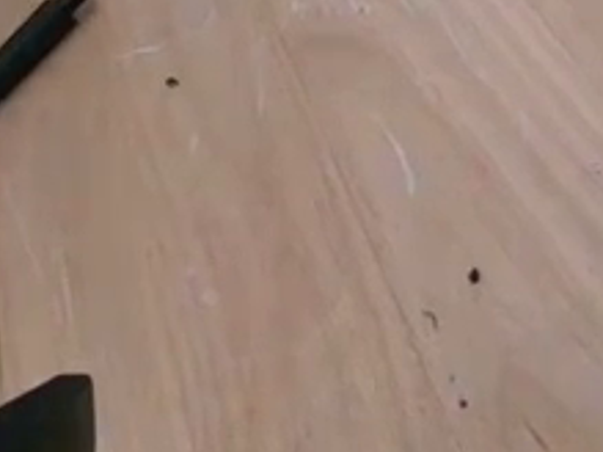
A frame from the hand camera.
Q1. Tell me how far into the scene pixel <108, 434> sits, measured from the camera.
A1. 177 millimeters

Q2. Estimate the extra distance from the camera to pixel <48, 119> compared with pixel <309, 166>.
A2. 62 millimeters

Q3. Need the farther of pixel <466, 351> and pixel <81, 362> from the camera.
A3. pixel <81, 362>

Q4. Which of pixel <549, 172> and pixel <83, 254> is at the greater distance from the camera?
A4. pixel <83, 254>

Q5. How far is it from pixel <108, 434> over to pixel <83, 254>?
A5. 48 millimeters

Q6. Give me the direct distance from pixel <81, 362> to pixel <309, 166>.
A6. 65 millimeters

